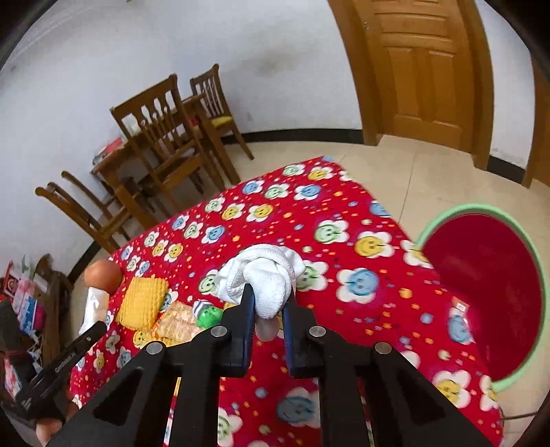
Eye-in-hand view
How far is the white knotted cloth wad at x=261, y=275 from me, looking through this camera in cm? Return JSON.
Answer: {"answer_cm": 11.8}
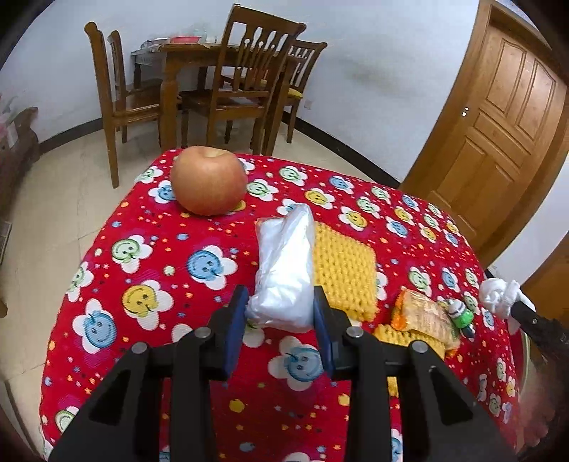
How far is the apple at x=209, y=185 from me, looking through this camera in cm? Return JSON.
Answer: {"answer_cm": 17.6}
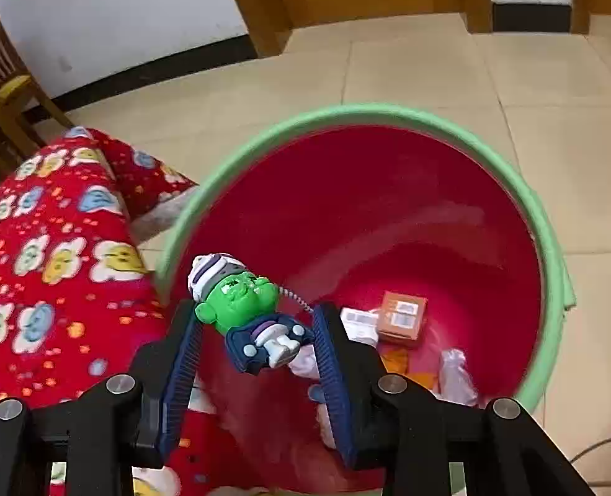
How far is the spot at pixel x=352, y=356 from me, looking through this camera in cm? Return JSON.
Answer: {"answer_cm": 8.9}
